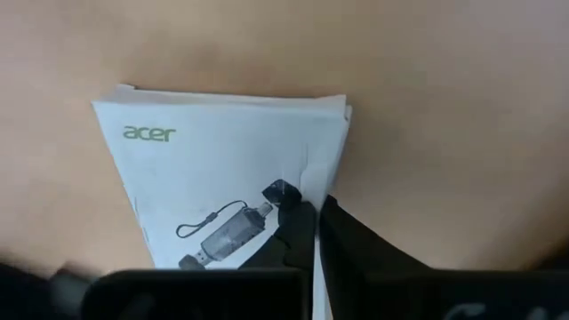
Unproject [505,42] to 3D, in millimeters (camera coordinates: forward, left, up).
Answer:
(80, -62, 33)

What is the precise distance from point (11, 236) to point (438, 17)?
0.693 ft

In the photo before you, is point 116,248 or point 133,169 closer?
point 133,169

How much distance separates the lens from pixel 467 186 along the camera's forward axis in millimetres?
103

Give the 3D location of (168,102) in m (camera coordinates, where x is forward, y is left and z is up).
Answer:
(0.094, 0.039, 0.019)

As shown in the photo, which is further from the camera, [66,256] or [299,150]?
[66,256]

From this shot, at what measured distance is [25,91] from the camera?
0.329 ft

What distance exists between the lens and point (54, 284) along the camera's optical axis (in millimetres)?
166

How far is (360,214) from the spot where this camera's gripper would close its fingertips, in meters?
0.022

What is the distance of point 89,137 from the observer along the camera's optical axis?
108 mm

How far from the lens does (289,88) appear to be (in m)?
0.093

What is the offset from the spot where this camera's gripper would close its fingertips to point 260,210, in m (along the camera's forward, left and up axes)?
(0.001, 0.020, 0.000)

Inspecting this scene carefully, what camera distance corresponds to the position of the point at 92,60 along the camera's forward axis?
9.2cm

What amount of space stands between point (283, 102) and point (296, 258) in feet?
0.163

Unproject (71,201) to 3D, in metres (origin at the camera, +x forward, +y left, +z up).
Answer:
(0.127, 0.096, -0.018)

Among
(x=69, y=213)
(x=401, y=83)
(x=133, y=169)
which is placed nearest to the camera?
(x=401, y=83)

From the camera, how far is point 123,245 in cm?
14.0

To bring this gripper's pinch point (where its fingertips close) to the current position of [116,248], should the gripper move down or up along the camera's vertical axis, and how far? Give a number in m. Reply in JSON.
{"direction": "down", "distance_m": 0.025}

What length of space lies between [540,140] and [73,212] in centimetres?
18.7

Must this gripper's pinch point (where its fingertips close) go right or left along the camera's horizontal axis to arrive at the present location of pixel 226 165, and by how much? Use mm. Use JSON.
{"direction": "left", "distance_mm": 32}

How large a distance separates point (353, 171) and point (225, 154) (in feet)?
0.153

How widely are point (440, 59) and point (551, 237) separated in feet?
0.295

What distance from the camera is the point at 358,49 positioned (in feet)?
0.279

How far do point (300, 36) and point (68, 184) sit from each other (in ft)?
0.375

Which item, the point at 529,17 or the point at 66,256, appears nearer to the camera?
the point at 529,17

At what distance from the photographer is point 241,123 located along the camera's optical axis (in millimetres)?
94

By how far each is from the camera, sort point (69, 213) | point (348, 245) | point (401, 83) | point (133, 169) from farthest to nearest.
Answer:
point (69, 213)
point (133, 169)
point (401, 83)
point (348, 245)
